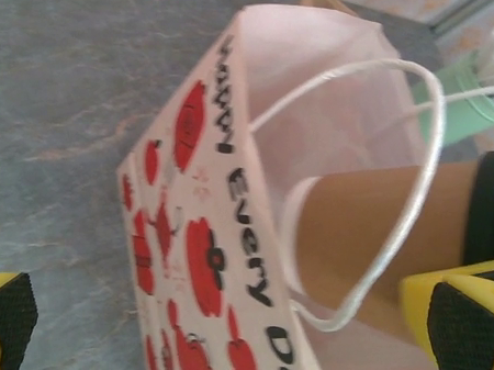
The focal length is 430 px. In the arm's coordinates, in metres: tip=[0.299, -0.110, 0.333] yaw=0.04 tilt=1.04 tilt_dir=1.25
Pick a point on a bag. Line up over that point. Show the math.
Bag: at (211, 266)
Going straight down, the gripper lands at: (31, 344)
Offset right in the picture ≈ 0.061 m
Offset up in the picture ≈ 0.034 m
Picture right, in the arm's axes = (cos(yaw), sin(yaw)) = (cos(0.04), sin(0.04)) = (0.999, 0.040)
Picture up, in the arm's axes = (-sin(yaw), cos(yaw)) = (-0.040, 0.999)
Move = offset right * picture right + offset up * picture up = 0.061 * (0.999, 0.040) + 0.034 * (-0.040, 0.999) = (0.060, 0.036) m
Goal = tip + move = (0.299, -0.110) + (0.060, 0.036) = (0.359, -0.074) m
Distance to move = sqrt(0.060^2 + 0.036^2) = 0.070 m
Lined up before the move (within 0.02 m)? 0.070 >= 0.02, so no
